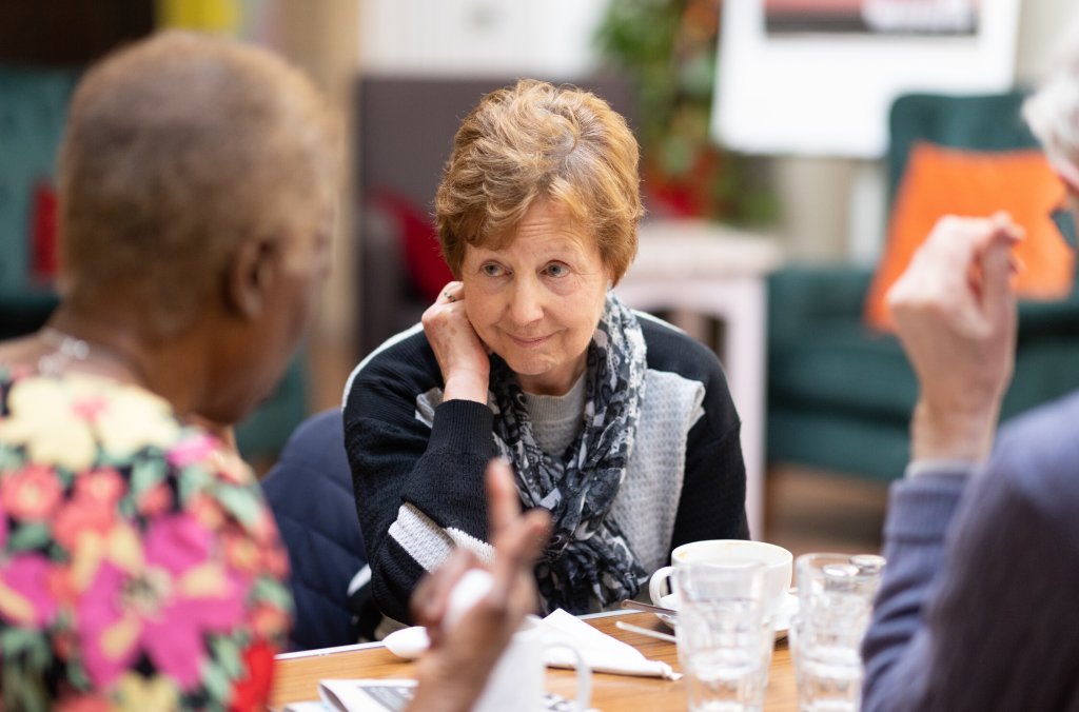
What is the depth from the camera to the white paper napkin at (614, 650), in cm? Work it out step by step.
Opposite edges: (545, 658), (680, 674)
True size across the line of sight ≈ 11.3 cm
Size in the image = sqrt((680 - 545)^2 + (674 - 658)^2) = 136 px
Focal length ≈ 3120 px
Distance from the camera = focal length * true size / size in the image = 3120 * 11.3 / 136 = 259.2 cm
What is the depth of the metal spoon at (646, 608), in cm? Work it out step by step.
Opposite edges: (622, 602), (677, 614)
True size across the line of sight ≈ 4.9 cm
Size in the image = sqrt((677 - 622)^2 + (614 - 602)^2) = 56 px
Distance from the camera = focal length * true size / size in the image = 3120 * 4.9 / 56 = 273.0 cm
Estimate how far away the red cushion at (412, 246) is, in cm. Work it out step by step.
Opposite edges: (378, 191), (434, 299)
True size across the line of sight ≈ 23.0 cm
Size in the image = sqrt((434 - 378)^2 + (299 - 191)^2) = 122 px
Distance from the camera = focal length * true size / size in the image = 3120 * 23.0 / 122 = 588.2 cm
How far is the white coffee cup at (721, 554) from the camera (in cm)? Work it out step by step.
Opposite edges: (652, 574), (793, 567)
True size across the line of sight ≈ 12.0 cm
Size in the image = sqrt((793 - 652)^2 + (574 - 567)^2) = 141 px
Distance from the camera = focal length * true size / size in the image = 3120 * 12.0 / 141 = 265.5 cm
